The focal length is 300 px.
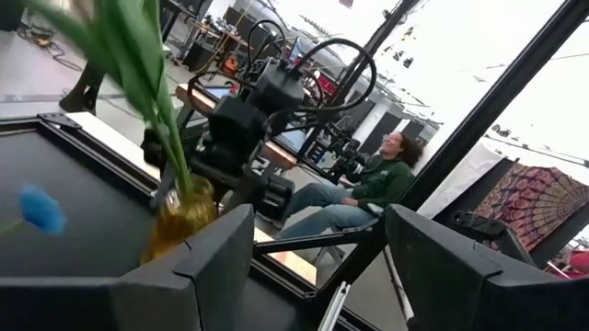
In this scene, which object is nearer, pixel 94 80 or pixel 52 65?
pixel 94 80

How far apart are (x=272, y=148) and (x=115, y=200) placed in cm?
112.9

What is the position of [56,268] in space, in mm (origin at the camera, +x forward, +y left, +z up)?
(418, 340, -142)

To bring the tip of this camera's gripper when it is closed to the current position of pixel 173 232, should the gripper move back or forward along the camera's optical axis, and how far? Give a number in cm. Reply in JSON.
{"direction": "forward", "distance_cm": 17.4}

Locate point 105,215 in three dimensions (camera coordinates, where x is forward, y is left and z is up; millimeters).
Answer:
(547, 354, -89)

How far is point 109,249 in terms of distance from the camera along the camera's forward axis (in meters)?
0.494

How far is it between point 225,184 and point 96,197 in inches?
15.41

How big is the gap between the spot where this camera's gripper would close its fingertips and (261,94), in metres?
0.275

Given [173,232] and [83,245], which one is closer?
[173,232]

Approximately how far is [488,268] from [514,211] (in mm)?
2945

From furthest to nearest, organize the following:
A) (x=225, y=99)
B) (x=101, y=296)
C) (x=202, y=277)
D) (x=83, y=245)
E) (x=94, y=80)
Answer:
(x=94, y=80), (x=83, y=245), (x=225, y=99), (x=202, y=277), (x=101, y=296)

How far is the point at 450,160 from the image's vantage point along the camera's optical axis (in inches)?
22.23

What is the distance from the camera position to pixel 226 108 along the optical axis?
31.9 cm

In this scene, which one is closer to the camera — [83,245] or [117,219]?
[83,245]

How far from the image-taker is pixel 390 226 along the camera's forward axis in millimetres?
100

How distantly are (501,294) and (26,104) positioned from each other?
9.740ft

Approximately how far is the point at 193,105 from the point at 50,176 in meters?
1.215

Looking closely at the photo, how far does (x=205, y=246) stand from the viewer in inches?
2.81

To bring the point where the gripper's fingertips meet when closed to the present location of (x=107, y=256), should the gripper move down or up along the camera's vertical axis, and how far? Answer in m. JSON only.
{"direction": "down", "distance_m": 0.126}

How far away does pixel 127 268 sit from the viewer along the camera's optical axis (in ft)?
1.583

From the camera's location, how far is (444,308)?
7.2 cm

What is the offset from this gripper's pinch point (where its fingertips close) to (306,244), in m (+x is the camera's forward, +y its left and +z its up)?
(0.519, -0.012, -0.142)

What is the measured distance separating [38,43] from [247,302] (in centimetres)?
394.5

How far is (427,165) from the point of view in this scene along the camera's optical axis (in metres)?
0.578

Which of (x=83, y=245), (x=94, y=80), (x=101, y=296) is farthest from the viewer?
(x=94, y=80)

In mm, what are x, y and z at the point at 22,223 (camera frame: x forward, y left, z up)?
(442, 410, -84)

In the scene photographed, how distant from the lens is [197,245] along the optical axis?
72mm
